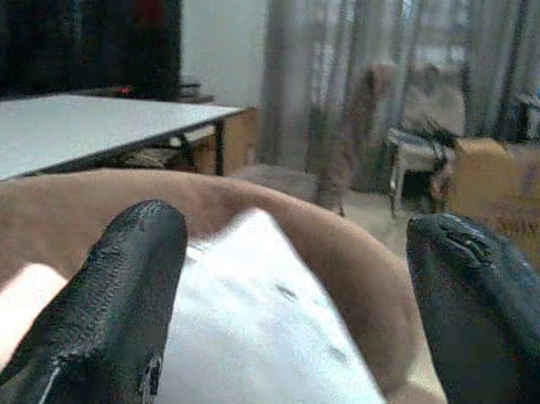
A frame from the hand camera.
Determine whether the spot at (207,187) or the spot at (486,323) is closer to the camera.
the spot at (486,323)
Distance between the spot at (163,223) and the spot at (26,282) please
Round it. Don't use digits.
forty centimetres
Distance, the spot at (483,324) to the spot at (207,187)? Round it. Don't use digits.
seventy centimetres
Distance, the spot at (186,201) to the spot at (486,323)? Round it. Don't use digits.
sixty-seven centimetres
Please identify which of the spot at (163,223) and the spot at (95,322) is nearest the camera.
the spot at (95,322)
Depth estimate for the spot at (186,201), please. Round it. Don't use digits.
seventy-two centimetres
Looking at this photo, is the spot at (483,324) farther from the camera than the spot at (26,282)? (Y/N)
N
